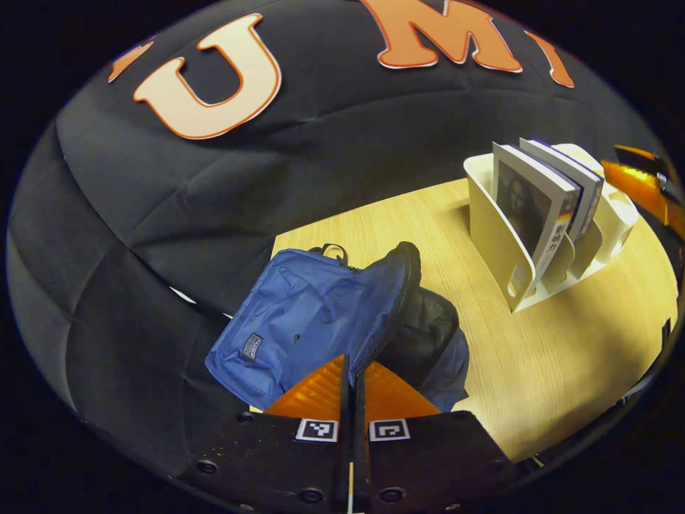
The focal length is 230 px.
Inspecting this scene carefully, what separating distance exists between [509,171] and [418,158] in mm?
279

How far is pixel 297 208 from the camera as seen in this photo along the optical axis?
620 millimetres

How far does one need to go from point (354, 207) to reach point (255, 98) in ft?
1.41

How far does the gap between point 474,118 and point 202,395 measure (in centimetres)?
112.3

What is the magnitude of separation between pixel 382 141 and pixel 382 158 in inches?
2.04

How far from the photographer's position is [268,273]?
1.379 ft

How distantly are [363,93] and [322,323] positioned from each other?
0.47 m

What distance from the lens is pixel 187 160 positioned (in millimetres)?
388

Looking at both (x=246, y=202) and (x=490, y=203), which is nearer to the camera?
(x=490, y=203)

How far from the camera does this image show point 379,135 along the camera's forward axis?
427mm

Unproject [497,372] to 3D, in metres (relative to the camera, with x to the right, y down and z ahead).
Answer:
(0.249, 0.208, 0.259)

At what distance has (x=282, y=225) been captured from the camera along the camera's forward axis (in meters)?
0.68

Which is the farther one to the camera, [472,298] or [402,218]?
[402,218]

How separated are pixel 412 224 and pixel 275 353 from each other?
1.445 feet

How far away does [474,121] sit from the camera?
0.38 metres

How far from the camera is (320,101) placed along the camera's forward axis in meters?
0.34

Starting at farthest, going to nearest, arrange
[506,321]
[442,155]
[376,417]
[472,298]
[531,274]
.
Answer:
[442,155]
[472,298]
[506,321]
[531,274]
[376,417]

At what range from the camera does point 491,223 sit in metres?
0.32

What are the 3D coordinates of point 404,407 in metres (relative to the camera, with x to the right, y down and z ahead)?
(0.027, 0.074, 0.077)

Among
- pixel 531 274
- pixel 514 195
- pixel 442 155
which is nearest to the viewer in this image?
pixel 531 274

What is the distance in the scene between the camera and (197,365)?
516 mm

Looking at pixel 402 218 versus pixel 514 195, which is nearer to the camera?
pixel 514 195

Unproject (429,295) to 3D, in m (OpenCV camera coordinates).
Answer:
(0.136, 0.068, 0.333)
